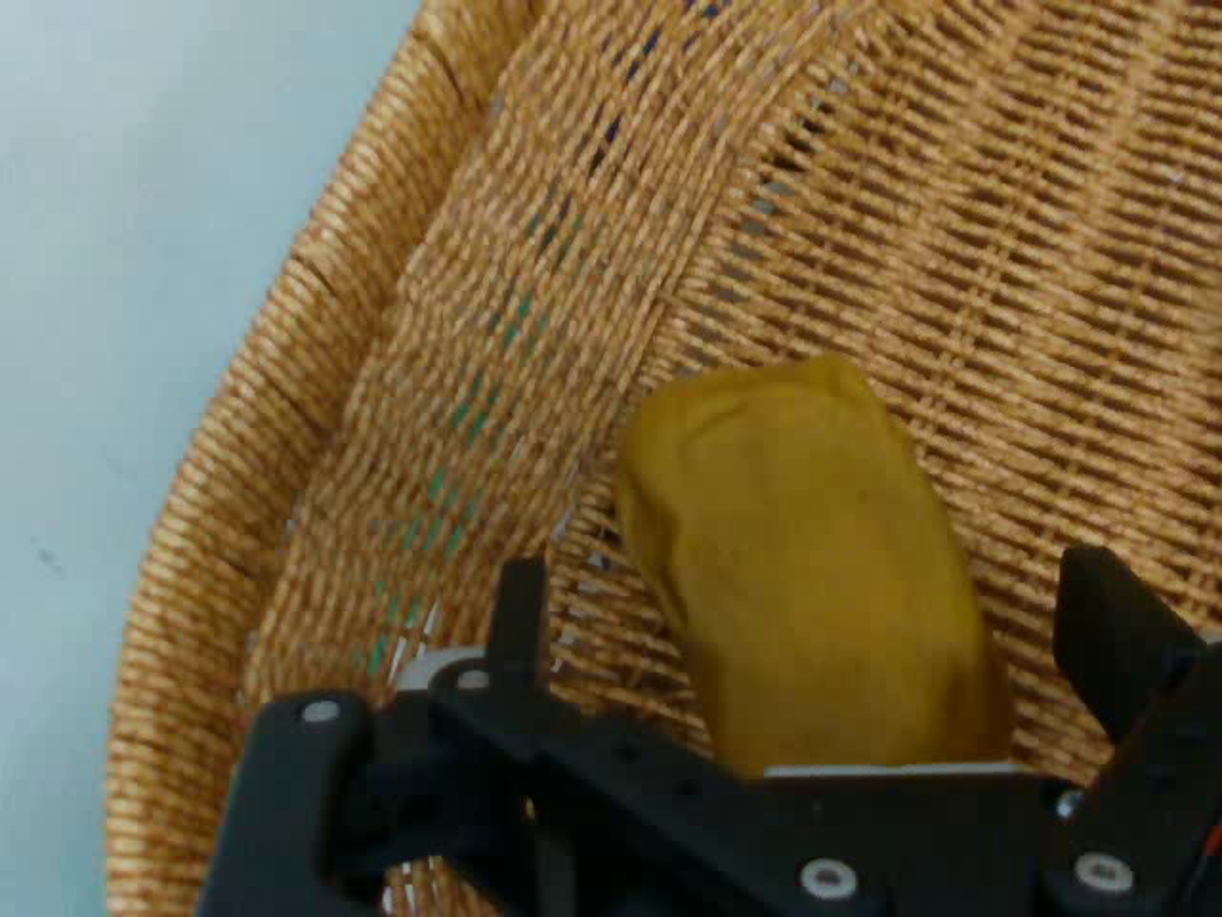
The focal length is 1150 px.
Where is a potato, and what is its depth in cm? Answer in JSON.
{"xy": [812, 556], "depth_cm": 18.9}
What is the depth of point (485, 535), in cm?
24.4
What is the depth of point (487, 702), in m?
0.13
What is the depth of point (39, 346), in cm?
28.8
